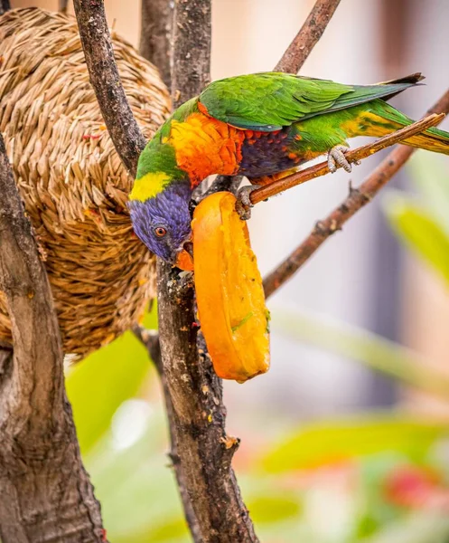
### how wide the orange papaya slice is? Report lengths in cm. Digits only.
4.4

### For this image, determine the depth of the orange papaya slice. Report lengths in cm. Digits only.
74.6

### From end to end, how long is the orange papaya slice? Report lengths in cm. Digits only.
12.7

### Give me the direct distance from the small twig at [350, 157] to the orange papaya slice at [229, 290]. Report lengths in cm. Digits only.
12.8

